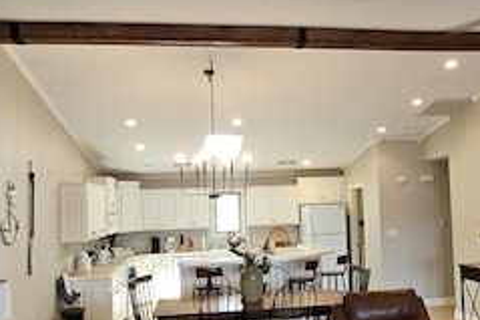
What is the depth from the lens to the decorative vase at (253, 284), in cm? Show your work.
Edge pixels: (252, 264), (252, 304)
True span parallel to the image plane ≈ 34.9 cm
Span in the image = 304 − 264 = 40 px
Focal length ≈ 550 px
Depth = focal length × true span / span in the image = 550 × 34.9 / 40 = 479.9 cm
